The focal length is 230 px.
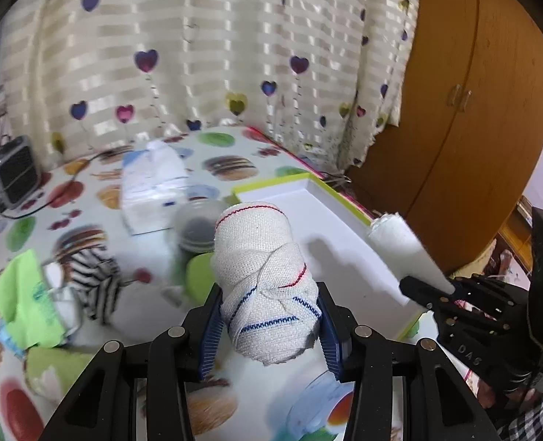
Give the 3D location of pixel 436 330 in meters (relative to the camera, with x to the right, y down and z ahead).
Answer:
(0.223, 0.144, 0.217)

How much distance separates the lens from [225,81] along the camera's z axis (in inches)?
20.66

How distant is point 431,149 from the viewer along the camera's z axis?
0.729 metres

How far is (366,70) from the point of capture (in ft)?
2.262

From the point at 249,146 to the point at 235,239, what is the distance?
0.441 meters

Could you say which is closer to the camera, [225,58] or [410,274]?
[410,274]

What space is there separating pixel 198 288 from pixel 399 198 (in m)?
1.017

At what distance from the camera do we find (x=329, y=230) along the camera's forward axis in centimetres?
33.0

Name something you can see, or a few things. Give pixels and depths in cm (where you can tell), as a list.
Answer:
- wooden wardrobe [470,109]
- tissue pack [151,193]: 23.7 cm
- striped cloth [99,278]: 16.7 cm
- green cloth [22,303]
- small grey heater [15,171]
- table [84,186]: 31.7 cm

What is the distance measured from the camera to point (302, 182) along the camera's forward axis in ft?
1.274

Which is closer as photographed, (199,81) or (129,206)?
(129,206)

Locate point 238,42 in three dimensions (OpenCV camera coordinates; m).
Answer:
(-0.084, -0.465, 0.450)

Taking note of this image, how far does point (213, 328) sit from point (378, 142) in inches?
41.99

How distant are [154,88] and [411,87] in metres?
0.947

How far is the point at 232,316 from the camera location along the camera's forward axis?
8.7 centimetres

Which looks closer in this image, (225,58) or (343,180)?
(225,58)

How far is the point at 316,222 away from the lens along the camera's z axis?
338mm

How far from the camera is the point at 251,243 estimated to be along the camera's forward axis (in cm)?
9.9
